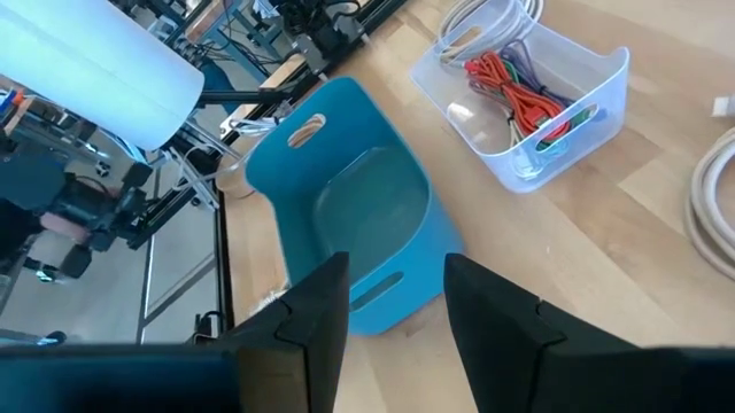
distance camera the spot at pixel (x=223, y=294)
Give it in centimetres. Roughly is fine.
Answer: 58 cm
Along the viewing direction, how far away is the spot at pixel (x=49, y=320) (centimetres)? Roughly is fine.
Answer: 328 cm
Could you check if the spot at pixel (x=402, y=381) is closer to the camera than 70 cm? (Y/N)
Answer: Y
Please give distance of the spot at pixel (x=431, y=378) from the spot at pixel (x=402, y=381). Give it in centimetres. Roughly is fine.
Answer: 3 cm
